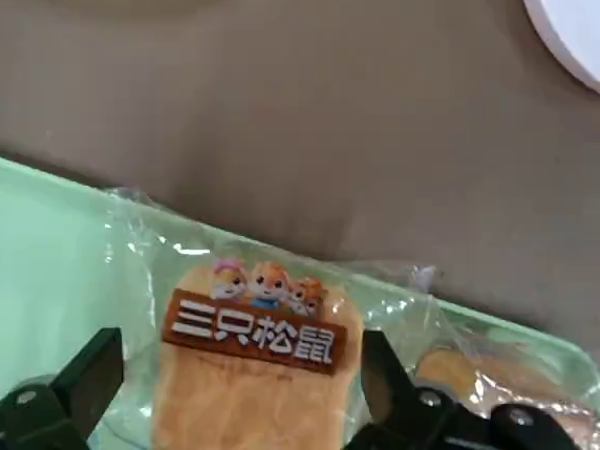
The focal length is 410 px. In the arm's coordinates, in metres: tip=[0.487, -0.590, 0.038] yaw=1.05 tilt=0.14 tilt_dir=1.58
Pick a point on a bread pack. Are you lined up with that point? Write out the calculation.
Bread pack: pixel (255, 388)
Where the gripper would land: (244, 335)
Error right in the image ≈ 0.003 m
Error up in the image ≈ -0.017 m
Image right, in the arm's axes = (cos(yaw), sin(yaw)) = (cos(1.05), sin(1.05)) = (0.498, 0.867)
Image up, in the arm's axes = (-sin(yaw), cos(yaw)) = (-0.867, 0.498)
Move = error right × image right + error up × image up = 0.003 × (0.498, 0.867) + (-0.017) × (-0.867, 0.498) = (0.016, -0.006) m
New position = tip + move = (0.487, -0.590) + (0.016, -0.006) = (0.503, -0.596) m
Length of the move = √(0.016² + (-0.006)²) = 0.017 m
Lined up (within 0.02 m)? 0.017 < 0.02, so yes
